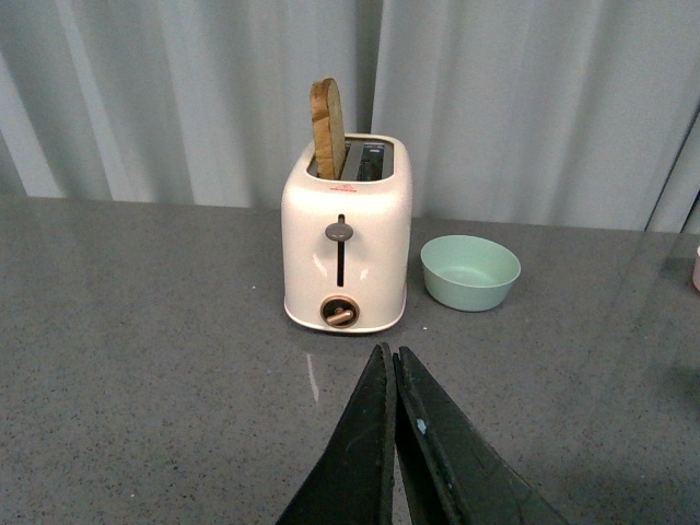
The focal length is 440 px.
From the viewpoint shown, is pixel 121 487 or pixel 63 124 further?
pixel 63 124

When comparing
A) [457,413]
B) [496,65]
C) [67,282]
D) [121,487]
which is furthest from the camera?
[496,65]

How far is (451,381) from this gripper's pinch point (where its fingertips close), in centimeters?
34.2

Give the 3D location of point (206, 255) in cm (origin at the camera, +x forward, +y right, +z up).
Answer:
(61.7, -20.3, 1.9)

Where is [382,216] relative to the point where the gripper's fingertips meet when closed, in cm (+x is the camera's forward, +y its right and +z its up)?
(28.8, 2.0, 6.8)

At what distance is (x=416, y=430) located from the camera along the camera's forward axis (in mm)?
75

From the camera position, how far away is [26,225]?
2.268 ft

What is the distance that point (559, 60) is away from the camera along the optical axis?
1.979 ft

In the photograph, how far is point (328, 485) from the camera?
0.198 ft

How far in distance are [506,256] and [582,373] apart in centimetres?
17.0

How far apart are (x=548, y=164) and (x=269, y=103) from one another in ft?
1.459

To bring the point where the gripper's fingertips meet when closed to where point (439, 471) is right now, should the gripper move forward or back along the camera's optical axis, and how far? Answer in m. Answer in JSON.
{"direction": "back", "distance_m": 0.037}

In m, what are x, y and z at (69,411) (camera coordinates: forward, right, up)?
(0.379, -0.246, -0.125)

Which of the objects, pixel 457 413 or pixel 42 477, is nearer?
pixel 457 413

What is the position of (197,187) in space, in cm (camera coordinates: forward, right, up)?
(74.1, -25.9, 13.8)

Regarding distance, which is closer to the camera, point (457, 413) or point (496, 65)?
point (457, 413)

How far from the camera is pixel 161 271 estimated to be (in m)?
0.578

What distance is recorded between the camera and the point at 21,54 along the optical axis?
638 millimetres

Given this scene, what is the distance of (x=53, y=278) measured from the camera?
0.561 metres

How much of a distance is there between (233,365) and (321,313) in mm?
101

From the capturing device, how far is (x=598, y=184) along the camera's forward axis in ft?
2.262

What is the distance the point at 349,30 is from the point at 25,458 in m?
0.583

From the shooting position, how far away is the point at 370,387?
0.267ft

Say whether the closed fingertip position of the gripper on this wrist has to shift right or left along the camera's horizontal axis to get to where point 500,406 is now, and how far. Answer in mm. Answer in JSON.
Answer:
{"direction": "right", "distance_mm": 128}

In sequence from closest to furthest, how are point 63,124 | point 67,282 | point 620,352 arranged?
point 620,352 < point 67,282 < point 63,124

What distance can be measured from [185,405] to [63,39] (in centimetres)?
57.2

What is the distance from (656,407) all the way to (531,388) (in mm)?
112
